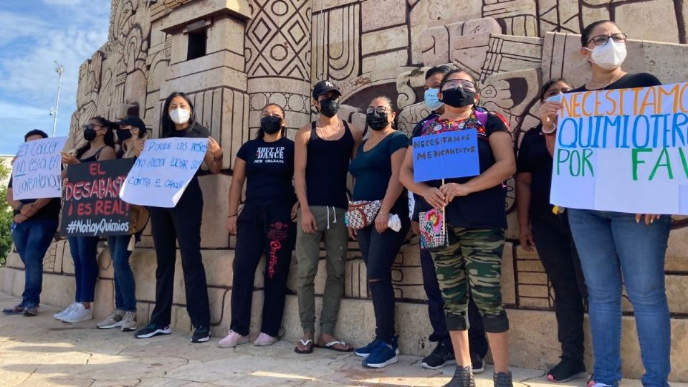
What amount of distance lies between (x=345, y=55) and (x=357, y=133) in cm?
124

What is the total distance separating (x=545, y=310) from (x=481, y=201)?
41.2 inches

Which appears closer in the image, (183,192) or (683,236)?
(683,236)

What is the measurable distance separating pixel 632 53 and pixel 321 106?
203cm

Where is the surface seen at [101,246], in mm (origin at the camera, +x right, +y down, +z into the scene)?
(-2439, 537, 5082)

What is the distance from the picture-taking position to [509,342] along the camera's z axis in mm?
3098

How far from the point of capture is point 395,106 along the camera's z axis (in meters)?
4.15

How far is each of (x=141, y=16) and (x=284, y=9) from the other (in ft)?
7.74

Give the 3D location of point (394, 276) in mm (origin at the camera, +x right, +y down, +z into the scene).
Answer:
(354, 585, 3541)

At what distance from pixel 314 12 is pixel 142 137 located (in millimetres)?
2036

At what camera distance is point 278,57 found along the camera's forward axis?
4.82 metres

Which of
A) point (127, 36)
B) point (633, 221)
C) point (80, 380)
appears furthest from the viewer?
point (127, 36)

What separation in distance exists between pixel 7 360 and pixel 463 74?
3283mm

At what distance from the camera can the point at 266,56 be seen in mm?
4797

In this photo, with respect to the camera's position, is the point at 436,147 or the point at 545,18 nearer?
the point at 436,147

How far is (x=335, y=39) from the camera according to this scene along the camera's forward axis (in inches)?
188

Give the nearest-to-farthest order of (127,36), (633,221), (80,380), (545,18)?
(633,221) → (80,380) → (545,18) → (127,36)

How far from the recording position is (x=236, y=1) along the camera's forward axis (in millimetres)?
4691

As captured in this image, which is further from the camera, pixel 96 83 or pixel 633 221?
pixel 96 83

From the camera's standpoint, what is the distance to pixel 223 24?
15.3ft

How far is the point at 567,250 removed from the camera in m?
2.84

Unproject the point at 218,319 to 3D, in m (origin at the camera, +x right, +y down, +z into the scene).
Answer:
(-0.99, 0.99, 3.97)

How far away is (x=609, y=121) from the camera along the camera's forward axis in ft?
7.98
